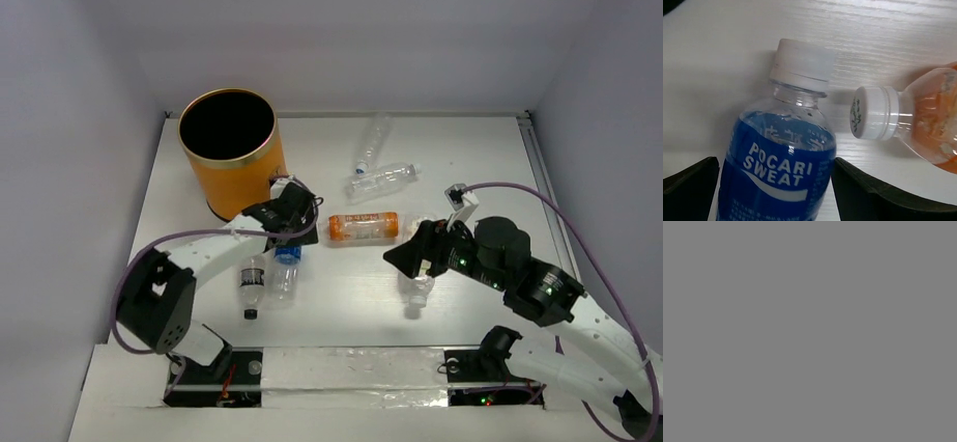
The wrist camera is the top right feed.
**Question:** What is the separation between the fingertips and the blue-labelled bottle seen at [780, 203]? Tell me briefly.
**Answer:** roughly 4.5 cm

